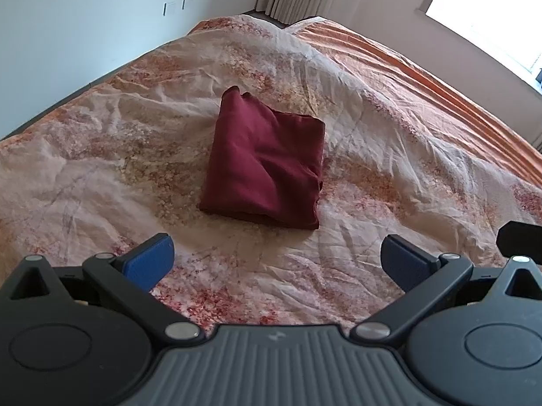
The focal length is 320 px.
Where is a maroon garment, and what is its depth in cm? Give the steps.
Pixel: (264, 171)
Endpoints: (212, 147), (321, 169)
Size in the image = √((321 − 212)² + (169 − 147)²) = 111 px
Actual size ≈ 19.1 cm
Distance = focal length × actual size / size in the image = 320 × 19.1 / 111 = 55.1 cm
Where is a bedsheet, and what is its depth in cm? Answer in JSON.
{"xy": [110, 171], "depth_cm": 46.7}
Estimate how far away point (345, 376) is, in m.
0.047
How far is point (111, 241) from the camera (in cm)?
38.8
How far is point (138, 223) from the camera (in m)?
0.423
